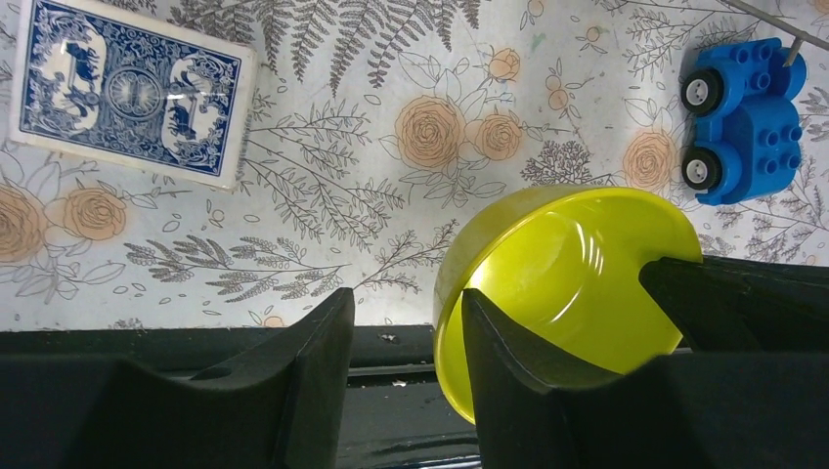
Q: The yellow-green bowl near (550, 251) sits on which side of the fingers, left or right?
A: right
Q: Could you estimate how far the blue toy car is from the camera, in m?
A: 0.235
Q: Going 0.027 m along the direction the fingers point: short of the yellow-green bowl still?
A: yes
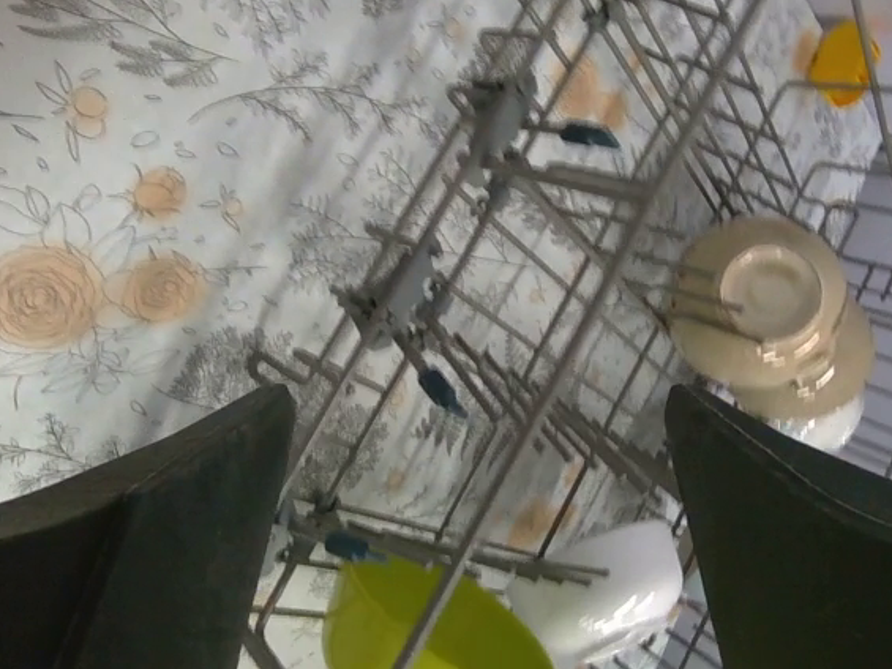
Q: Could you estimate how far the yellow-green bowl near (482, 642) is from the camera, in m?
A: 0.325
